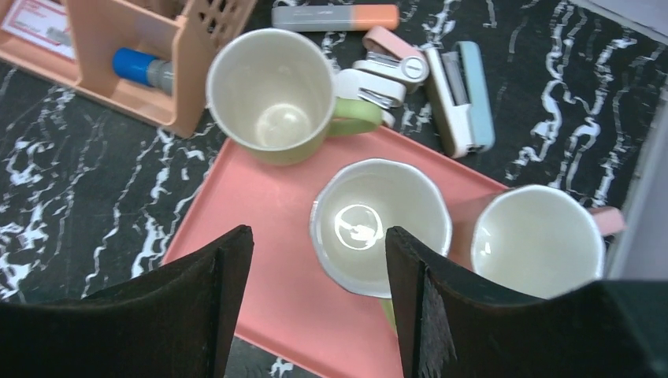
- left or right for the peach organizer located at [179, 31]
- From what I can see, left.
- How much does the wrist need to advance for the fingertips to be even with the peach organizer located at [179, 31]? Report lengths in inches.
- 6.0 in ahead.
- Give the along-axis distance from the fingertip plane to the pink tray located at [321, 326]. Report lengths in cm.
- 2.0 cm ahead.
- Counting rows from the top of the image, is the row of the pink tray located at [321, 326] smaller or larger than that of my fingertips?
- The row number is larger for the pink tray located at [321, 326].
